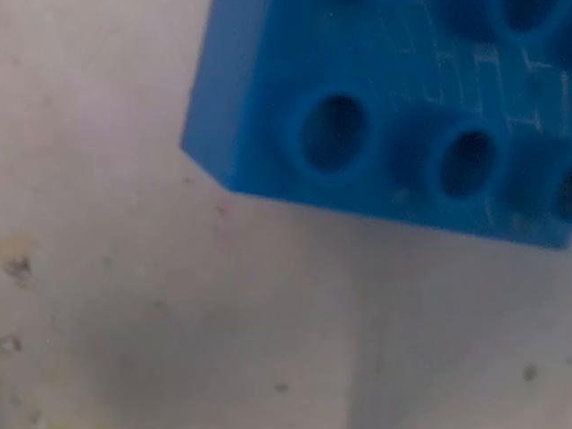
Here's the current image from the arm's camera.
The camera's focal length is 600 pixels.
* **lens-to-spot at pixel 135,403 distance:** 85 mm
* **the dark blue brick near 433,46 distance from viewpoint:** 64 mm
* **straight-line distance the dark blue brick near 433,46 to the spot at pixel 403,417:** 66 mm
* **point-to-point distance the spot at pixel 135,403–the spot at pixel 458,167:** 53 mm
